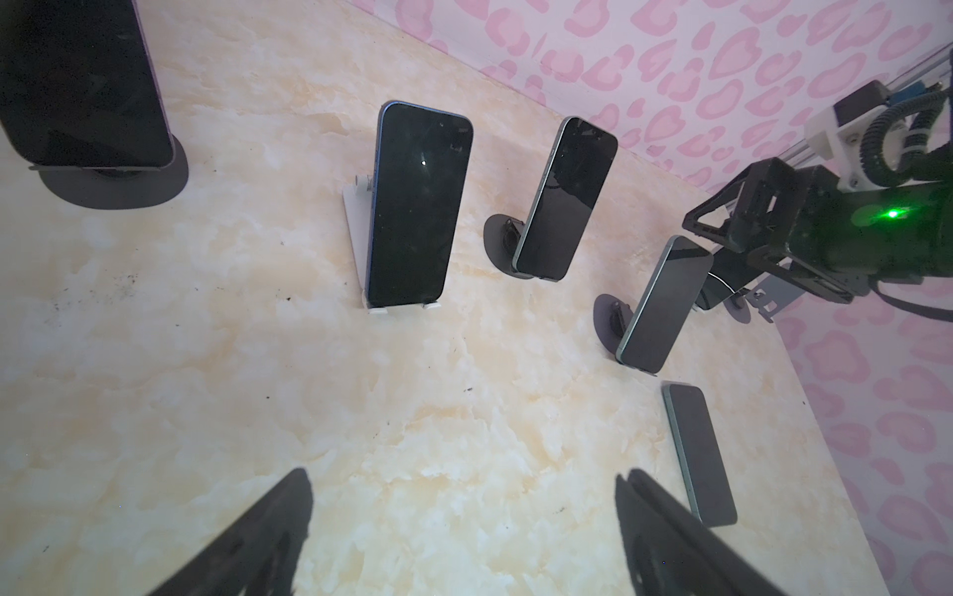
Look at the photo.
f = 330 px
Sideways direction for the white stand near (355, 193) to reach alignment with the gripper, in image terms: right.
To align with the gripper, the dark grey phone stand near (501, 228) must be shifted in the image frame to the left.
